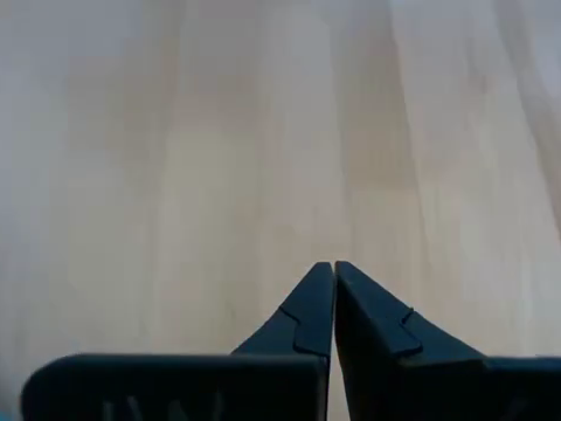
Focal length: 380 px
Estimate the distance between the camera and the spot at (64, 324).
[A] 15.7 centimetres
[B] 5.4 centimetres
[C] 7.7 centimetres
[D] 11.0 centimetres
[A]

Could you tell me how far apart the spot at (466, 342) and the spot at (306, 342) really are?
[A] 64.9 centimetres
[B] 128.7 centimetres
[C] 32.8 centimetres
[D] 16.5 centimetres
[D]

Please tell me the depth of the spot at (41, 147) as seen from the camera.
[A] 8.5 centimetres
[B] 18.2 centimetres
[B]

